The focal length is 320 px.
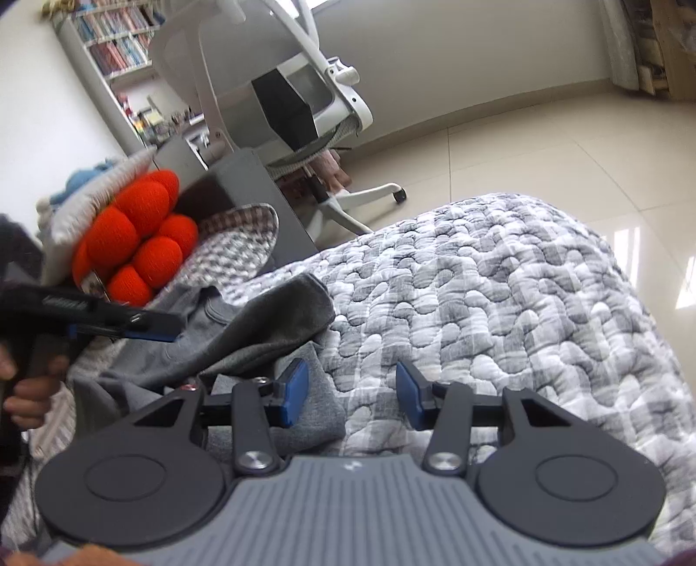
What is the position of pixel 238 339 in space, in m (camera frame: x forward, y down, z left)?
(0.203, 0.034, 0.073)

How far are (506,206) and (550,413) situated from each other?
21.2 centimetres

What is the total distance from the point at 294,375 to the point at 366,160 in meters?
1.944

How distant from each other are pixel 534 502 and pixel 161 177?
77.7cm

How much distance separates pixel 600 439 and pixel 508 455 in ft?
0.080

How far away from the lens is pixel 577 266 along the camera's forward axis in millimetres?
156

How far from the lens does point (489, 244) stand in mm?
202

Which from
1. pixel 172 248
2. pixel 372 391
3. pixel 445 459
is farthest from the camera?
pixel 172 248

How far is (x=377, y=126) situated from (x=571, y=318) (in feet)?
6.497

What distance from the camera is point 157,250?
1.872 feet

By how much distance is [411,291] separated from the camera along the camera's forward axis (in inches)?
7.88

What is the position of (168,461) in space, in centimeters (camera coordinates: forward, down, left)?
(5.0, 3.4, 3.6)

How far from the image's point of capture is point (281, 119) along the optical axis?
741 millimetres

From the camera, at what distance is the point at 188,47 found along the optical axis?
58.0 centimetres

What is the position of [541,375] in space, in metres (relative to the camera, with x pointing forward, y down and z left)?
(0.120, 0.038, -0.084)

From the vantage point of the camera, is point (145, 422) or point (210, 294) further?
point (210, 294)

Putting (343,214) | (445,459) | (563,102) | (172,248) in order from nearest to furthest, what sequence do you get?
(445,459) → (172,248) → (343,214) → (563,102)

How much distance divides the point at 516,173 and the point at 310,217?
0.761m

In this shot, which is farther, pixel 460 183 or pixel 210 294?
pixel 460 183

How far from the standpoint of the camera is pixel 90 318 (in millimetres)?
157

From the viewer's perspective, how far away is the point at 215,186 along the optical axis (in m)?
0.652

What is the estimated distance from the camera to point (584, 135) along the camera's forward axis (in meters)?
0.953

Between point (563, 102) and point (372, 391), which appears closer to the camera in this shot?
point (372, 391)
